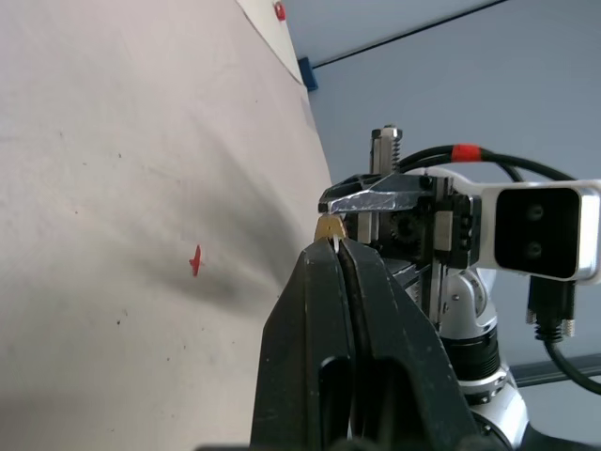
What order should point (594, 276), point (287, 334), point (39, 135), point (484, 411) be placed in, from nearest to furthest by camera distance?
1. point (287, 334)
2. point (39, 135)
3. point (594, 276)
4. point (484, 411)

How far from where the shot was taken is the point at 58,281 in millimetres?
96

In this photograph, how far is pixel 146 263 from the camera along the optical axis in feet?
0.432

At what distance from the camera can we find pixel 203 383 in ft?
0.474

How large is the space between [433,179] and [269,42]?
38.8 cm

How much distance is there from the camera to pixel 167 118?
0.576 ft

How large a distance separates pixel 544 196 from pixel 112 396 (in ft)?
0.594

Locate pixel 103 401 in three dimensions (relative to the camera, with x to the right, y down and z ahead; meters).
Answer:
(-0.053, 0.047, 0.098)

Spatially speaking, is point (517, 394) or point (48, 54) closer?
point (48, 54)

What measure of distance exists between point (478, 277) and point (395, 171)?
133 mm

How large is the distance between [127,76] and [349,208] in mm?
106

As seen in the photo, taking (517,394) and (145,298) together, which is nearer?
(145,298)

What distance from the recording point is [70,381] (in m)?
0.091

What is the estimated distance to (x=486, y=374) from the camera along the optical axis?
11.75 inches

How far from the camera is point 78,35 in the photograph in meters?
0.130

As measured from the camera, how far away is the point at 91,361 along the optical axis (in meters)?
0.098

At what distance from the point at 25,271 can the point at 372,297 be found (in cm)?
8.1

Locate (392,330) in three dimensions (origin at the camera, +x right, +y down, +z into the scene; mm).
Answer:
(16, 18, 64)

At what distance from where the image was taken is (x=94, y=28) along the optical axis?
13.9 centimetres

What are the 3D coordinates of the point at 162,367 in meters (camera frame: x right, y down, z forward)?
(-0.046, 0.048, 0.125)

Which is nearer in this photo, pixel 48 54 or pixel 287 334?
pixel 287 334

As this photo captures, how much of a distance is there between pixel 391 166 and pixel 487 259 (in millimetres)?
66

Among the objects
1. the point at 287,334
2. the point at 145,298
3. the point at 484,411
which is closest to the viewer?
the point at 287,334
